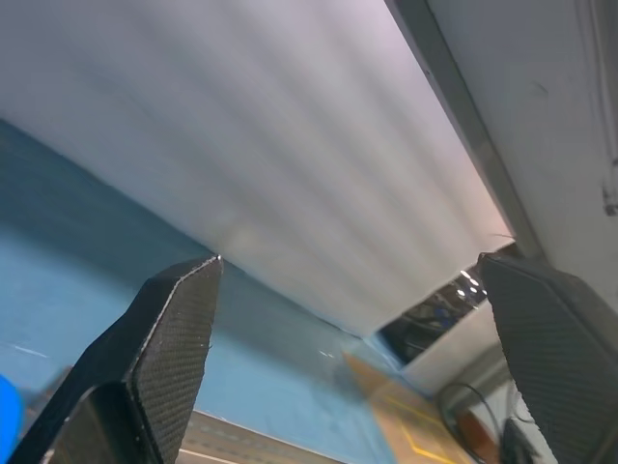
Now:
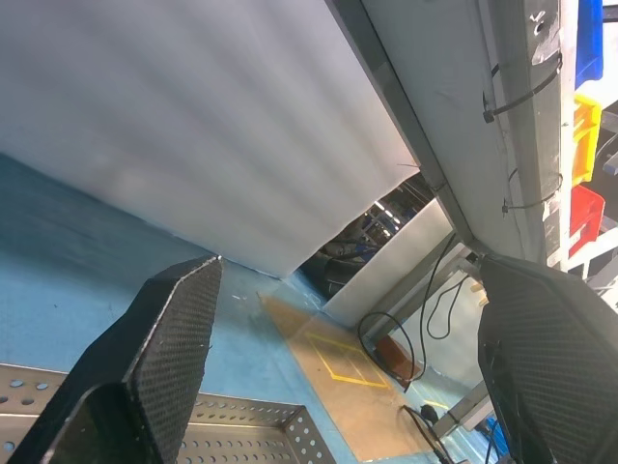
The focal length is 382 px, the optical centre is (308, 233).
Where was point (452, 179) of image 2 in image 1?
[550, 252]
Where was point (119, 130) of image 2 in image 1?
[240, 192]
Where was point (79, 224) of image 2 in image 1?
hidden
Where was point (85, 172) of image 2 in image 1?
[207, 226]
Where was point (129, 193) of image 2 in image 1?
[239, 247]
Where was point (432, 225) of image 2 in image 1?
hidden
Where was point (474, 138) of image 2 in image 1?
[580, 216]
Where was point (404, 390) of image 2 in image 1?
out of view
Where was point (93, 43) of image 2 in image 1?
[232, 123]
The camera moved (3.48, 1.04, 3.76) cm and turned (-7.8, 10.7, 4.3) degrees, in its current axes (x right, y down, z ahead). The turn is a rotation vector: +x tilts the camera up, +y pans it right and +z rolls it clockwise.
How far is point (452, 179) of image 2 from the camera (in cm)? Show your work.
In image 1: (550, 252)
Lens distortion: small
With the camera's turn undone = (550, 252) rotated by (7.8, -10.7, -4.3) degrees = (459, 186)
Parallax in x = 459 - 452 = 7 px, too small to triangulate
Depth ≈ 74.4 cm
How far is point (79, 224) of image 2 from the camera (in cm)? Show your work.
In image 1: hidden, so can't triangulate
Depth ≈ 47.0 cm
